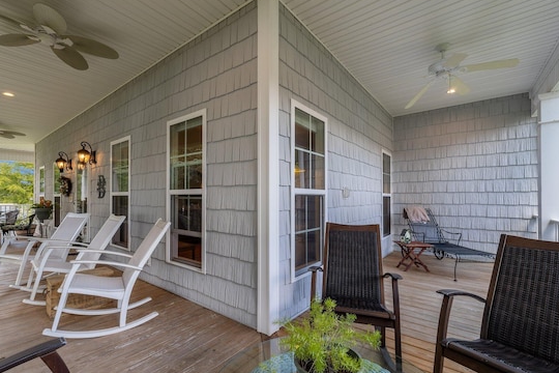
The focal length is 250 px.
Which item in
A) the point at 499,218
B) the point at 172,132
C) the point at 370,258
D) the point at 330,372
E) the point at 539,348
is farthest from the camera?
the point at 499,218

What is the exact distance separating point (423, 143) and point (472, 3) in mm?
3616

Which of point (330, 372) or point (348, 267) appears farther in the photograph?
point (348, 267)

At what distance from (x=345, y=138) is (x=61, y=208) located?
7788mm

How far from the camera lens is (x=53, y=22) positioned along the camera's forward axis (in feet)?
7.92

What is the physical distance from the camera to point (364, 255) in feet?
8.05

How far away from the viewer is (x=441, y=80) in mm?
4516

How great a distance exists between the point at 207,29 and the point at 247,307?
3.24 m

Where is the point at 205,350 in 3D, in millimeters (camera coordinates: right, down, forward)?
(-642, 1405, 2056)

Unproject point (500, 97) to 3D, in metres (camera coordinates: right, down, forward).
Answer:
(4.38, -1.75, 5.42)

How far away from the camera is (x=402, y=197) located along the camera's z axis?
6.38 meters

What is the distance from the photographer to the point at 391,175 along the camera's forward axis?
645 centimetres

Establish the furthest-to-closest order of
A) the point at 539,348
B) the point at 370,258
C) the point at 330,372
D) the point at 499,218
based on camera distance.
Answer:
1. the point at 499,218
2. the point at 370,258
3. the point at 539,348
4. the point at 330,372

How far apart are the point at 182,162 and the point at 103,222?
10.1 feet

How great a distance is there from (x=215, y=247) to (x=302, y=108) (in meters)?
1.90

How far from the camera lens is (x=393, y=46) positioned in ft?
11.9

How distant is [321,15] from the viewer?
9.75 feet

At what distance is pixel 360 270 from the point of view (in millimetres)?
2397

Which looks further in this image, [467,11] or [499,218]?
[499,218]

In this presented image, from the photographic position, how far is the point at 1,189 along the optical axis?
11.8 metres

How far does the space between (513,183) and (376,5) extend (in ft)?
15.4

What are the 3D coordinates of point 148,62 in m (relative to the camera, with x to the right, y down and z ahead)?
(-2.04, -1.90, 3.86)

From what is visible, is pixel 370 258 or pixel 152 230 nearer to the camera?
pixel 370 258
